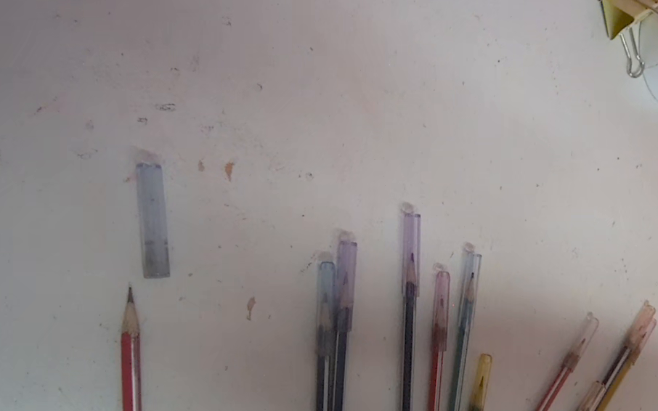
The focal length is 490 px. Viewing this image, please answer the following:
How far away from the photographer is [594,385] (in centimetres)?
35.6

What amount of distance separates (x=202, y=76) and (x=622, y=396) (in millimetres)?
397

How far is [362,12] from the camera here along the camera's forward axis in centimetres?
28.7

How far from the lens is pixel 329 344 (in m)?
0.267

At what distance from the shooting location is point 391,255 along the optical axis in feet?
0.948

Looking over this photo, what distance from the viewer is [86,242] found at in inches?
9.17

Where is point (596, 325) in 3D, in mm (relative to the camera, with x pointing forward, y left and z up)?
(356, -218, -90)

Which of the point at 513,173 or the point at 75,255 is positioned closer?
the point at 75,255

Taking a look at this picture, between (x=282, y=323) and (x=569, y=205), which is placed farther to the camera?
(x=569, y=205)

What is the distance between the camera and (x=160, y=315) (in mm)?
241

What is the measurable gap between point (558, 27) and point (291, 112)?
21.3 centimetres

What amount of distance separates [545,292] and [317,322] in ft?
0.596

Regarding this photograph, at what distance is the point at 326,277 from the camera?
268 millimetres

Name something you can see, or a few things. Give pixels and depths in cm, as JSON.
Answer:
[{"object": "loose cap", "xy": [154, 219], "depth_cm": 24.1}, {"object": "yellow binder clip", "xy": [629, 14], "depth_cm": 35.7}]

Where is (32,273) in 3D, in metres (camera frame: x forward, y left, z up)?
(0.225, 0.116, -0.028)

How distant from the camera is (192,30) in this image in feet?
0.831

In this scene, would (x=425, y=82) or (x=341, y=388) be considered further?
(x=425, y=82)

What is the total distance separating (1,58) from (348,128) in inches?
5.68
